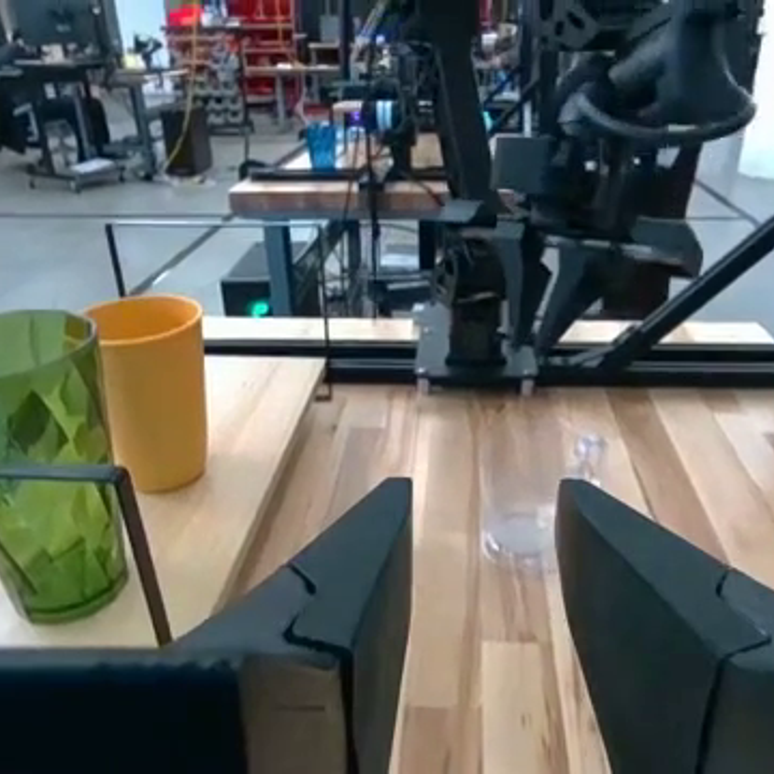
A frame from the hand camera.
To drag the orange cup away from the green tumbler, should I pull it rightward in the picture? Format: JSON -> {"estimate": "yes"}
If the gripper must move away from the green tumbler, should it shift left or right in this view? Format: JSON -> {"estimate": "right"}
If the robot's rightward approach in the camera view was meant to end in line with the orange cup, which error did it make, stopped short or overshot? Format: JSON -> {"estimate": "overshot"}
